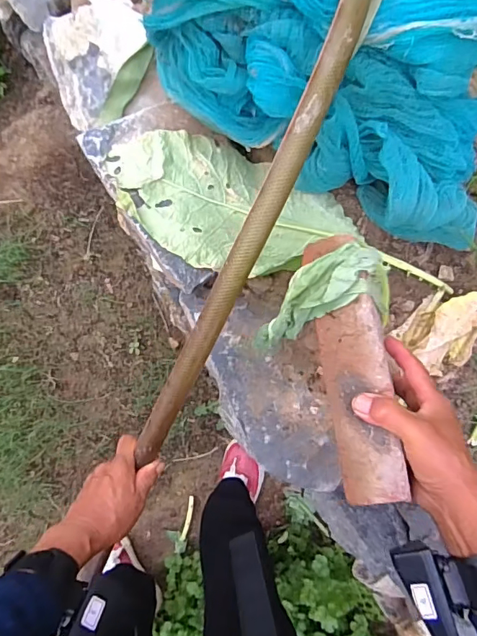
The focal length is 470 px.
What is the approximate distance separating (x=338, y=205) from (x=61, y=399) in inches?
36.44

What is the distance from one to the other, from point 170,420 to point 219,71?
38.5 cm

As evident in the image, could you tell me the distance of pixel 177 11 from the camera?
46.7 centimetres

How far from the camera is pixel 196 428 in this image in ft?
3.935

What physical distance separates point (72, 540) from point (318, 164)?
1.538ft

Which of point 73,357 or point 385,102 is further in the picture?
point 73,357

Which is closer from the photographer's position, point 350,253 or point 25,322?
point 350,253

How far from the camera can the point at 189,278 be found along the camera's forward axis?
1.700 ft

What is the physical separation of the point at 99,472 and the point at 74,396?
0.755 metres

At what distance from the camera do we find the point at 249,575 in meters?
0.478

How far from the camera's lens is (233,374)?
56.6 cm

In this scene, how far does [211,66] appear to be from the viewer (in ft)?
1.665

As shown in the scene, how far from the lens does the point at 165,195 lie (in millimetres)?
546

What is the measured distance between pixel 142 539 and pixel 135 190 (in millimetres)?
945

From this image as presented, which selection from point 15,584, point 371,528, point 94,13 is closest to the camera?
point 15,584

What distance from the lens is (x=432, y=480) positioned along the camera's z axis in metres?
0.365

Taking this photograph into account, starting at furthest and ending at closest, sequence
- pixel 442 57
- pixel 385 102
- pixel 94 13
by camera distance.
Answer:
1. pixel 94 13
2. pixel 385 102
3. pixel 442 57

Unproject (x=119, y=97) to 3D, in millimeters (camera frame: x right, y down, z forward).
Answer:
(-153, -285, 606)

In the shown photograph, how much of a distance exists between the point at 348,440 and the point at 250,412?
0.631 ft

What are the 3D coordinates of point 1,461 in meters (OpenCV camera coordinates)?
(-0.595, 0.360, 1.172)

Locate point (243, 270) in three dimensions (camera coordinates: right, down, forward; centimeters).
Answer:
(0.4, -4.5, 44.7)

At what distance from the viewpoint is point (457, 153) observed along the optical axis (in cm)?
50.0

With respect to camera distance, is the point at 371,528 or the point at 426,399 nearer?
the point at 426,399
